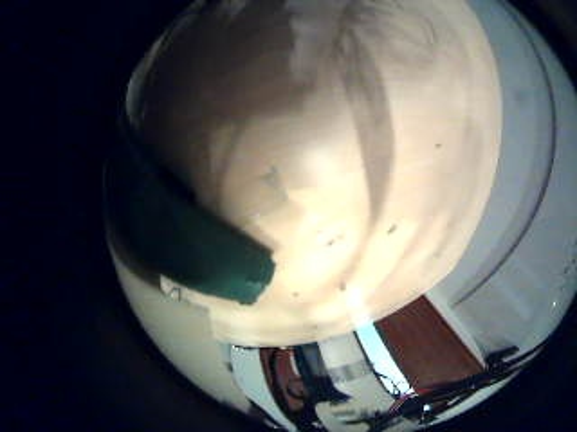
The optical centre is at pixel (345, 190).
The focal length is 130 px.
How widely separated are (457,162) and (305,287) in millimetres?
145

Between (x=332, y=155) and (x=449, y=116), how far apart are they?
0.258 feet

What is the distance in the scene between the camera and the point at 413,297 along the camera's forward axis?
218 millimetres

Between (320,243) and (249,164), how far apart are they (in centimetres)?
5.1

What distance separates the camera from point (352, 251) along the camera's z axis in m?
0.080

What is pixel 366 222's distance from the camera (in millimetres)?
74

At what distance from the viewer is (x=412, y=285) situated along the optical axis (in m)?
0.161

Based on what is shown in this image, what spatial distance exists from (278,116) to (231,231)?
0.177 feet

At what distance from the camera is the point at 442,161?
76mm

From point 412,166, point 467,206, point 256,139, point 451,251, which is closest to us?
point 256,139

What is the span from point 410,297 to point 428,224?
0.217 meters

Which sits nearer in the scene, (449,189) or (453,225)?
(449,189)

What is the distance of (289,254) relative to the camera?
2.58 inches

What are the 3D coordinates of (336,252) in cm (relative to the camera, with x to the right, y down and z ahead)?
(-0.6, 3.7, 7.6)

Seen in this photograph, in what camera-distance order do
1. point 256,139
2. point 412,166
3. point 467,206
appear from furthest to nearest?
1. point 467,206
2. point 412,166
3. point 256,139

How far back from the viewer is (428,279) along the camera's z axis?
185 mm

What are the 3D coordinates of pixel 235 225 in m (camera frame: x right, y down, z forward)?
(-0.050, 0.016, 0.049)

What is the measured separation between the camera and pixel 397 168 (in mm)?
66

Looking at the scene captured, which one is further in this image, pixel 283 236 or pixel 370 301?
pixel 370 301

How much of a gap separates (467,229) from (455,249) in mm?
40

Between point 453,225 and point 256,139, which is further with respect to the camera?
point 453,225

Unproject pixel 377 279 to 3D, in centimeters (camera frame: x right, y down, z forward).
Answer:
(2.9, 8.4, 11.0)

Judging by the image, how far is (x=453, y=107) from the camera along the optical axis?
63mm
